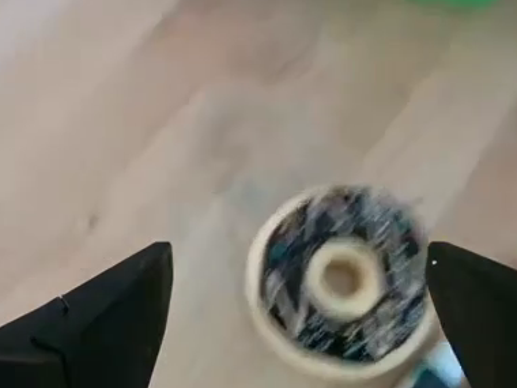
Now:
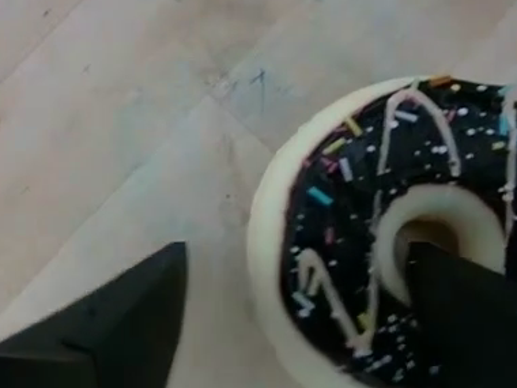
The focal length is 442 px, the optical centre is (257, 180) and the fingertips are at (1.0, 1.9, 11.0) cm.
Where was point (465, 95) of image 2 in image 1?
[349, 195]
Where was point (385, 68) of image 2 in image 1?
[313, 178]
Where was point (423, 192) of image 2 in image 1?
[334, 243]
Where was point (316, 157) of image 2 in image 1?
[276, 232]
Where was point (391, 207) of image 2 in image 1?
[315, 253]
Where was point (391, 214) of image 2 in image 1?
[316, 256]
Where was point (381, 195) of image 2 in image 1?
[309, 248]
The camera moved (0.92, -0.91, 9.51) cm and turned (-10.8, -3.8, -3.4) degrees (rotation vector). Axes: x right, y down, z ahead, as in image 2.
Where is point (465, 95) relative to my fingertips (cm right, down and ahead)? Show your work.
In image 1: (349, 195)
Lens distortion: small
Without the rotation = (349, 195) rotated by (10.8, 3.8, 3.4) degrees = (383, 117)
Parallax in x = 383 − 465 = -82 px
Pixels from centre = 383 − 257 = 126 px
Depth = (focal length × move right − pixels from centre × move ahead) ÷ parallax = (442 × 0.92 − 126 × 9.51) ÷ (-82) = (406.64 − 1198.26) ÷ (-82) = -791.62 ÷ (-82) = 9.7 cm
Right of the camera = (x − centre x) × depth ÷ focal length = (465 − 257) × 9.7 ÷ 442 = 4.6 cm
Down from the camera = (y − centre y) × depth ÷ focal length = (95 − 180) × 9.7 ÷ 442 = -1.9 cm
Offset = (right, down, depth) − fingertips = (4.6, -1.9, 9.7) − (1.0, 1.9, 11.0) = (3.6, -3.8, -1.3) cm
Is that point where the fingertips would close? no
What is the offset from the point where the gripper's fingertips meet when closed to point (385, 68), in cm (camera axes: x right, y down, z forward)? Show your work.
In image 1: (313, 178)
Lens distortion: small
Without the rotation = (313, 178) rotated by (10.8, 3.8, 3.4) degrees = (347, 97)
Parallax in x = 347 − 385 = -38 px
Pixels from centre = 347 − 257 = 90 px
Depth = (focal length × move right − pixels from centre × move ahead) ÷ parallax = (442 × 0.92 − 90 × 9.51) ÷ (-38) = (406.64 − 855.9) ÷ (-38) = -449.26 ÷ (-38) = 11.8 cm
Right of the camera = (x − centre x) × depth ÷ focal length = (385 − 257) × 11.8 ÷ 442 = 3.4 cm
Down from the camera = (y − centre y) × depth ÷ focal length = (68 − 180) × 11.8 ÷ 442 = -3.0 cm
Offset = (right, down, depth) − fingertips = (3.4, -3.0, 11.8) − (1.0, 1.9, 11.0) = (2.4, -4.9, 0.8) cm
Is that point where the fingertips would close? no
